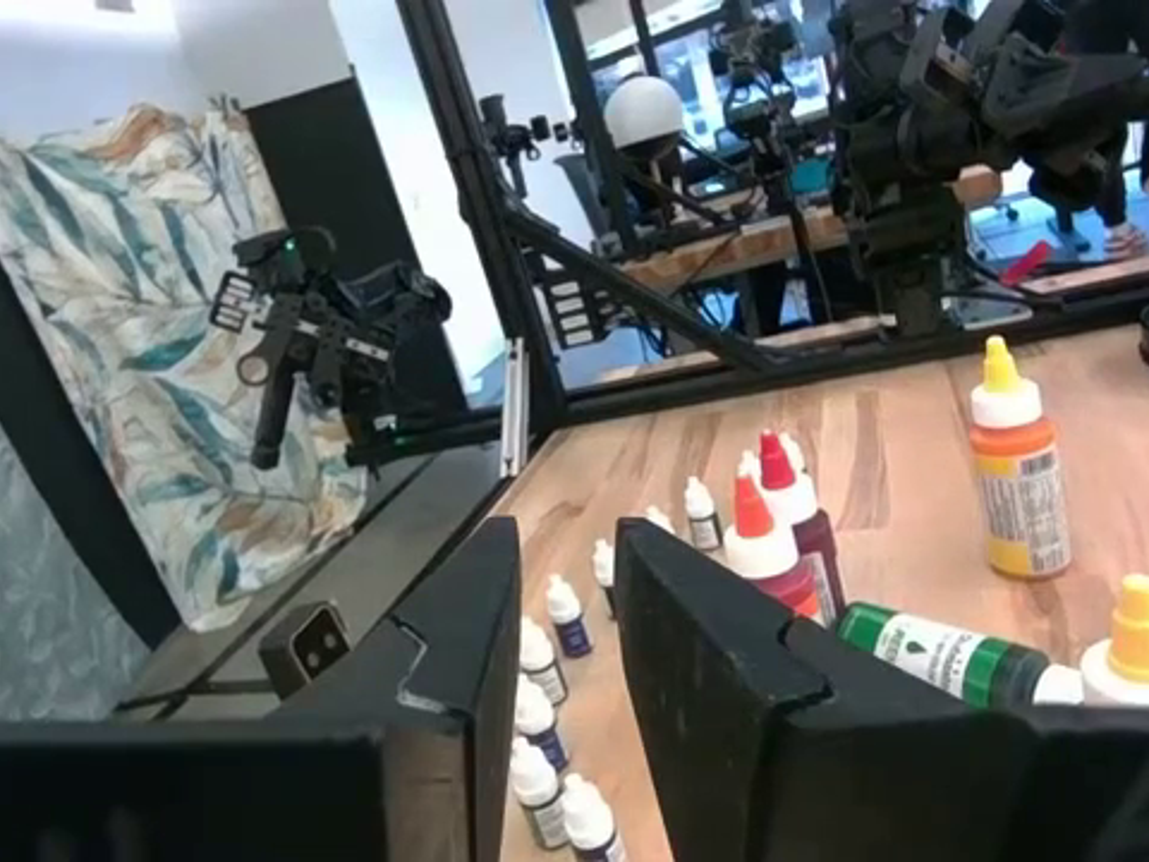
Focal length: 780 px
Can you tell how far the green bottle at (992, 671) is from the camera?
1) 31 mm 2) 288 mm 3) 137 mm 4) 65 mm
2
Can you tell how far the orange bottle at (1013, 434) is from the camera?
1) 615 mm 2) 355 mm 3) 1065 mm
2
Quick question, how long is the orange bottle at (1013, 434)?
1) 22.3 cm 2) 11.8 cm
2
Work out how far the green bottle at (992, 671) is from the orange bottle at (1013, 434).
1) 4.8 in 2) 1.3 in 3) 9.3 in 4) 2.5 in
1
